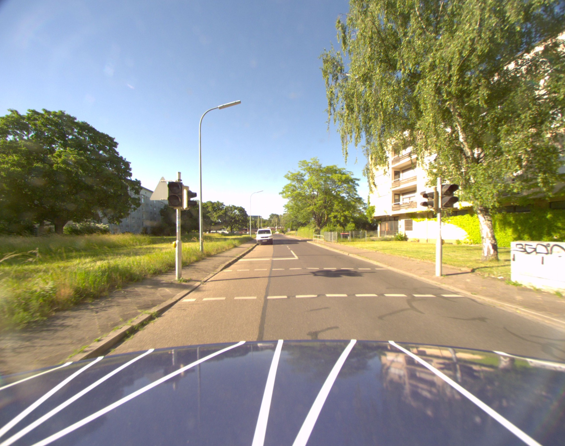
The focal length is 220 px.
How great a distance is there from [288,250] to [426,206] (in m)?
11.8

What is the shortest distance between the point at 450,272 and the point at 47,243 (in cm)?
2039

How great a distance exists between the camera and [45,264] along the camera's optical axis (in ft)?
28.3

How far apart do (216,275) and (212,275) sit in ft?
0.71

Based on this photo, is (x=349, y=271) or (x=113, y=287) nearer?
(x=113, y=287)

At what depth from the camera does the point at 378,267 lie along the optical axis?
9.92 m

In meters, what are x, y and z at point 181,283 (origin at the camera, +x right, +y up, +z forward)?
(-3.09, -1.86, 6.49)

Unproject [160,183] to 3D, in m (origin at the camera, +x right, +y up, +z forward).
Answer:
(-3.77, 1.20, 6.68)

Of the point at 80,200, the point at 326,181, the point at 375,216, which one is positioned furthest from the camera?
the point at 326,181

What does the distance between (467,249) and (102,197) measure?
116 ft

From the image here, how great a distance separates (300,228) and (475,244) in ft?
125

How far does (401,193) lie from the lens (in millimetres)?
26557

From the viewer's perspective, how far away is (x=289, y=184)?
38.4 metres

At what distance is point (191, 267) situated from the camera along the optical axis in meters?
9.63

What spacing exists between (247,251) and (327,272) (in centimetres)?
983

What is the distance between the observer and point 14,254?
32.9 ft

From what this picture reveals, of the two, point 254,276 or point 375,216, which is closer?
point 254,276

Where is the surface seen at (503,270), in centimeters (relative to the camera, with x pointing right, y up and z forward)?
(775, -168, 754)

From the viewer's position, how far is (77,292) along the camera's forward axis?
476 cm

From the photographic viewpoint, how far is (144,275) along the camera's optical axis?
23.0 feet

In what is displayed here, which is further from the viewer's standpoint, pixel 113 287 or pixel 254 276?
pixel 254 276

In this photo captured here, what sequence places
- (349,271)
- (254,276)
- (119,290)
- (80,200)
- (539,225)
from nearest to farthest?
(119,290)
(254,276)
(349,271)
(539,225)
(80,200)

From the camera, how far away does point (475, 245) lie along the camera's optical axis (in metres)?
18.1
